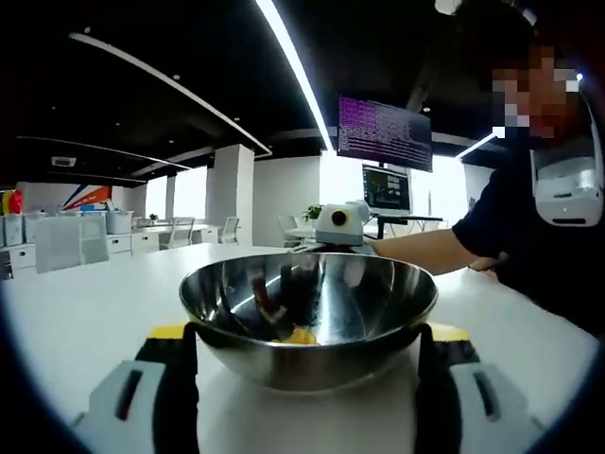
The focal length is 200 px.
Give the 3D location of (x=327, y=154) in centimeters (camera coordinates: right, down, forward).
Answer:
(45.7, -189.9, 471.4)

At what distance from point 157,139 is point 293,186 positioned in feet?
11.719

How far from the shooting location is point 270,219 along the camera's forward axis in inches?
194.60

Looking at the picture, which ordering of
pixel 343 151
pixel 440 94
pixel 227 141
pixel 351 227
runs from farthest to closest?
1. pixel 227 141
2. pixel 440 94
3. pixel 343 151
4. pixel 351 227

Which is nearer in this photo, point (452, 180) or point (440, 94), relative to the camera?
point (440, 94)

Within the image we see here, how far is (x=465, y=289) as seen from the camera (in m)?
0.322

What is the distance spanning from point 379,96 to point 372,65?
0.831 m

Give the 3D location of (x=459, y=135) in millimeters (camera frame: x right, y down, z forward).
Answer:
(3532, -2231, 3282)

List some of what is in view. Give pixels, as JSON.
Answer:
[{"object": "white table", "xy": [85, 303]}]

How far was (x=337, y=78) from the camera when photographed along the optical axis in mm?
2284

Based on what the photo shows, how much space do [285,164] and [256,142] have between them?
98.2 cm

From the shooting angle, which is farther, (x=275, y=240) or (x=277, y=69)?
(x=275, y=240)

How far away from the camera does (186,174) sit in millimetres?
4846

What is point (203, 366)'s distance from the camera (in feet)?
0.463

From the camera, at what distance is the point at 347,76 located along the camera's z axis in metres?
2.228

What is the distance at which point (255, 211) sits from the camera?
4970 millimetres

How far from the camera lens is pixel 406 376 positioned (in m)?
0.132

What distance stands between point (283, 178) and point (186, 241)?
10.471 feet
